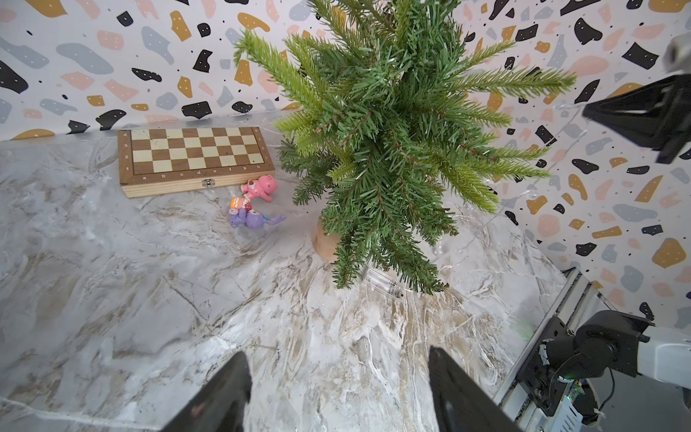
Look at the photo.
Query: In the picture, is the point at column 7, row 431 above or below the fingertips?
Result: Below
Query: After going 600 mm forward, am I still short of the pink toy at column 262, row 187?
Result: Nope
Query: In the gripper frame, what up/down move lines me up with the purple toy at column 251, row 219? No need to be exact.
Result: 89 mm down
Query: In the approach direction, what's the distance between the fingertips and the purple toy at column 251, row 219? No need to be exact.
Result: 305 mm
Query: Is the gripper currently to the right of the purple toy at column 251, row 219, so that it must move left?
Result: Yep
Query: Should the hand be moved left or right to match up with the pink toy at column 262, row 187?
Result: Left
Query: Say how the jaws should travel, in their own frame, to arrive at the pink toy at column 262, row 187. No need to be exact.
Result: 149 mm left, then 59 mm down, then 373 mm forward
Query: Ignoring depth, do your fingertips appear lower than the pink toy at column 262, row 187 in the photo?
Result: Yep
